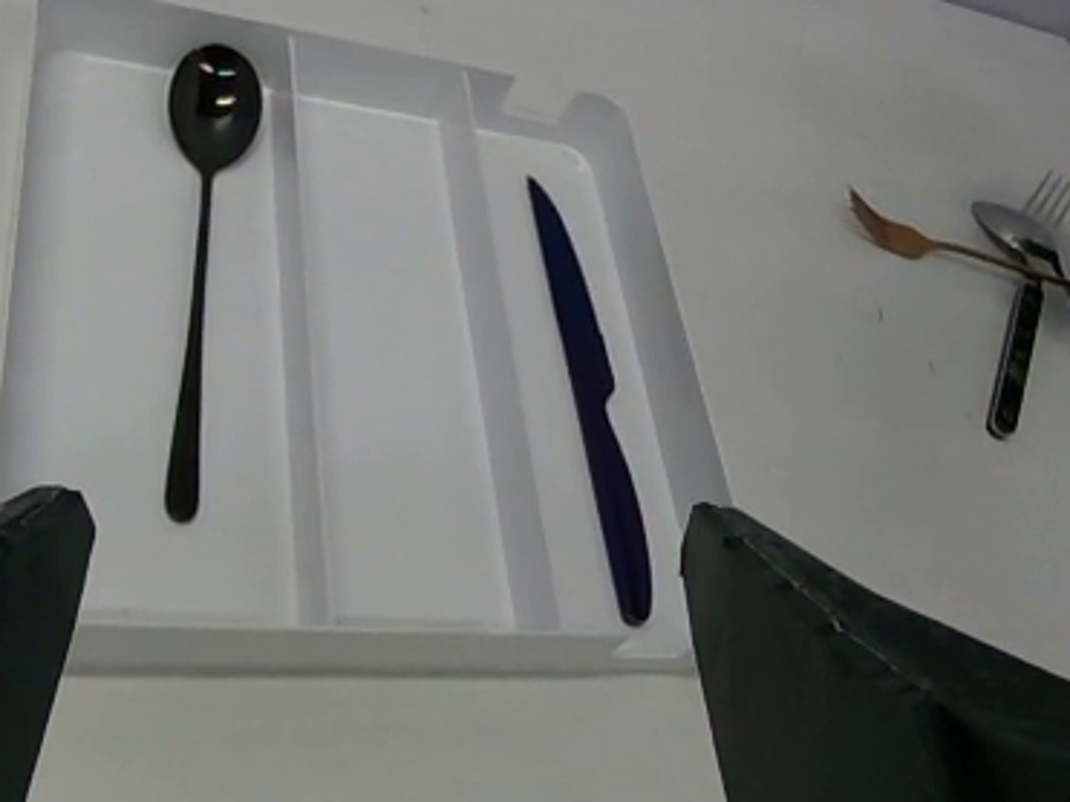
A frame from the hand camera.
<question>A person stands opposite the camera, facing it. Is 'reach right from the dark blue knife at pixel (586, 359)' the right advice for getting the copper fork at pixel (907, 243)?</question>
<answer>No.</answer>
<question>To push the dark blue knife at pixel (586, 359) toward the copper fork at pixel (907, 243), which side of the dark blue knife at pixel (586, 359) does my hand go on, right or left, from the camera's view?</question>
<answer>Left.</answer>
